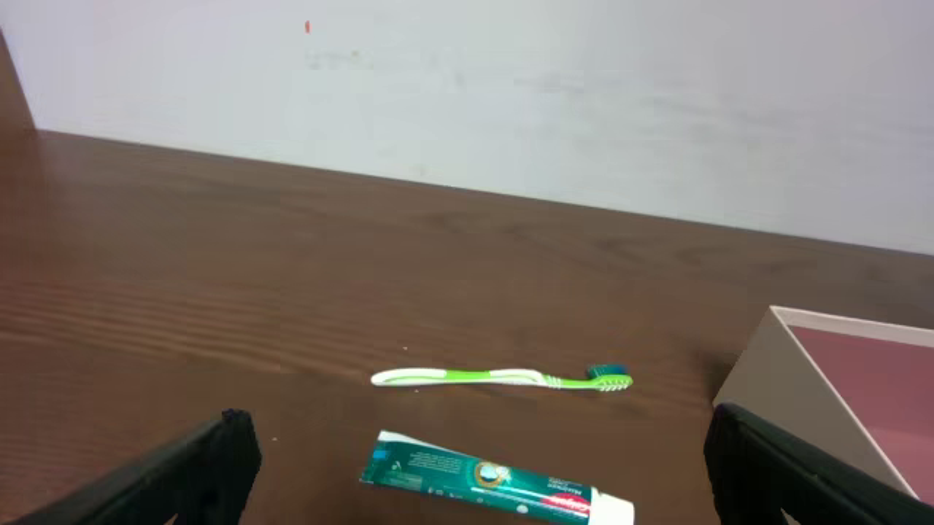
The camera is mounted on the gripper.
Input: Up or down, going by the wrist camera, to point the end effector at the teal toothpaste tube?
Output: down
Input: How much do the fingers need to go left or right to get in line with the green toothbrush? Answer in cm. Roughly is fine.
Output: right 3 cm
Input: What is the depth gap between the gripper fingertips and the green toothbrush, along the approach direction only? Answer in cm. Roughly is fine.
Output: 20 cm
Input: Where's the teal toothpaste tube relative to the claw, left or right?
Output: right
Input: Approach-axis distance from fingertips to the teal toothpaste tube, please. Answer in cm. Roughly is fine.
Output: 11 cm
